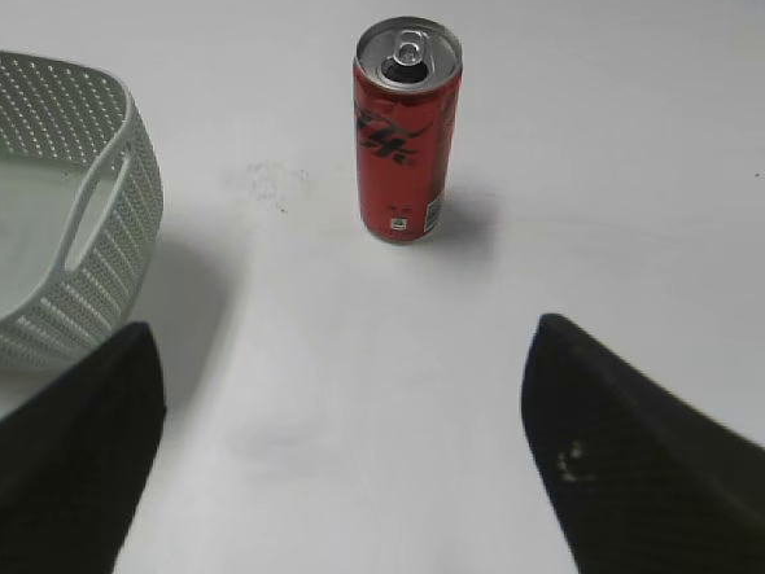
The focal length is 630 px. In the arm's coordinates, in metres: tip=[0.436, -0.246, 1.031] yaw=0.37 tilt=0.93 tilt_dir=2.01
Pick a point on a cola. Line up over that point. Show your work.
Cola: at (405, 128)
Spot straight below the gripper: (387, 508)
Gap right in the picture ~ 0.020 m
Gap up in the picture ~ 0.157 m
Picture right, in the arm's axes = (cos(yaw), sin(yaw)) = (cos(0.37), sin(0.37)) = (0.932, 0.362)
Picture up, in the arm's axes = (-sin(yaw), cos(yaw)) = (-0.362, 0.932)
Move = gap right * picture right + gap up * picture up = 0.020 * (0.932, 0.362) + 0.157 * (-0.362, 0.932) = (-0.038, 0.154) m
Target = tip + move = (0.436, -0.246) + (-0.038, 0.154) = (0.398, -0.092) m
Length of the move = sqrt((-0.038)**2 + 0.154**2) = 0.159 m
Lined up before moving (within 0.02 m)? 0.159 >= 0.02, so no
